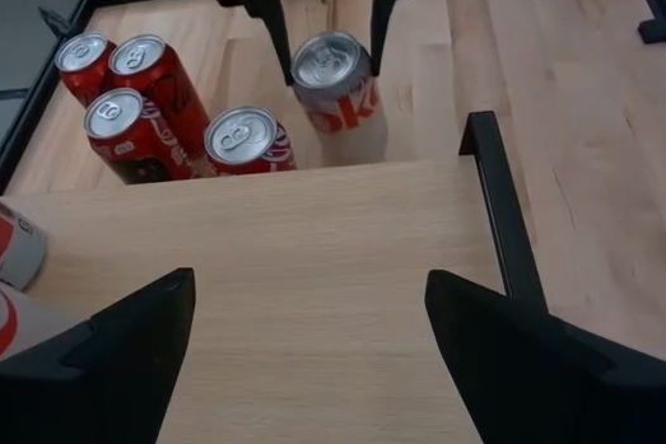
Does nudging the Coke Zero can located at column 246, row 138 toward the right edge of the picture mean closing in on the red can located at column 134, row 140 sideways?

No.

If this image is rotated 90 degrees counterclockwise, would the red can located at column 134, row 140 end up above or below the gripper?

Below.

